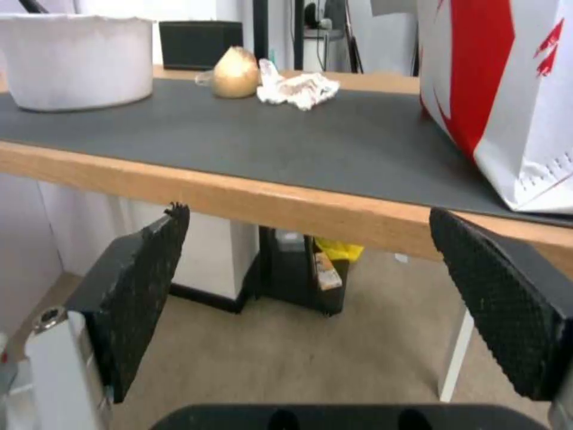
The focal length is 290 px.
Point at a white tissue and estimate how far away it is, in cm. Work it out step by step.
Location: (305, 90)
Edge pixels: (261, 80), (331, 98)
Size in pixels = √((331 - 261)² + (98 - 80)²) = 72 px
Physical size ≈ 11.6 cm
Distance from the camera = focal length · physical size / size in pixels = 290 · 11.6 / 72 = 46.7 cm
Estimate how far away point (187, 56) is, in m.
0.828
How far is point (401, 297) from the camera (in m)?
1.327
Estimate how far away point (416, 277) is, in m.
1.427
